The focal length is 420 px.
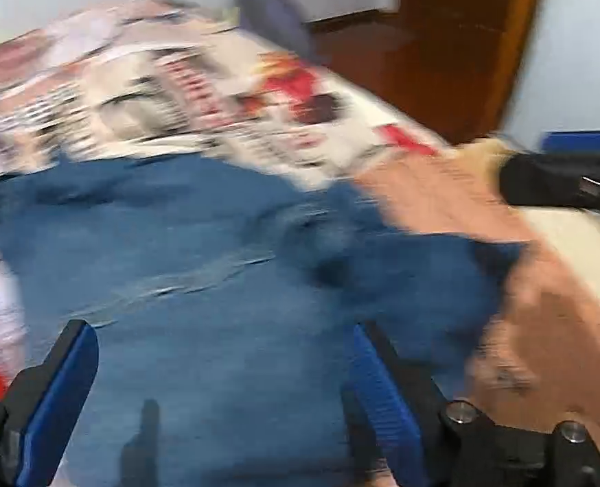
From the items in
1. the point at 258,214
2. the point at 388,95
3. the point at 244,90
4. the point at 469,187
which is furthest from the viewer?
the point at 388,95

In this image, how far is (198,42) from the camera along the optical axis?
1.785 ft

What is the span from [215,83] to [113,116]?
14.4 centimetres

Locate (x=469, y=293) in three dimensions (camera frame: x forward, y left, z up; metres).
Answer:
(0.169, -0.072, -0.022)

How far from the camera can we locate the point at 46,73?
0.488 metres

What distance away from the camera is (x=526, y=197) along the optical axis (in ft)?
0.437

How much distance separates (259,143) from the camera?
1.341 ft

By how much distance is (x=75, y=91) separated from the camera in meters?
0.446

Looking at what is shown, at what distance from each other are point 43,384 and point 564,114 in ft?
4.314

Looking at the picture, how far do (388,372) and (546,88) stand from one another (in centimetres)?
126.1

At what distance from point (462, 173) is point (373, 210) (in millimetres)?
211

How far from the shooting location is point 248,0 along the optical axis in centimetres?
132.9

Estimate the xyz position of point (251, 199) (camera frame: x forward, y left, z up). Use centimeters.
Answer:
(27.0, 3.1, 2.8)

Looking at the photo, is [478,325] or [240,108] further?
[240,108]

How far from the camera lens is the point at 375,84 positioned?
1.555m

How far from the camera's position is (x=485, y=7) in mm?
1541

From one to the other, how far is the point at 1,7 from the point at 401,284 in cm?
135.1

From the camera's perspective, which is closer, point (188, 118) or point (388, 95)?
point (188, 118)

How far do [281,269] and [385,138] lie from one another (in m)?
0.337

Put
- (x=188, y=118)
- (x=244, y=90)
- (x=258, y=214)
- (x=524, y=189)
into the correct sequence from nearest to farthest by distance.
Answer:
(x=524, y=189)
(x=258, y=214)
(x=188, y=118)
(x=244, y=90)

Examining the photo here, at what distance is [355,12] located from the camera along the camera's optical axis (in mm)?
1922

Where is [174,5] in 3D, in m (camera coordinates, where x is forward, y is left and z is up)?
(0.650, 0.212, 0.432)

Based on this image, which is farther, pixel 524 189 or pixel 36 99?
pixel 36 99
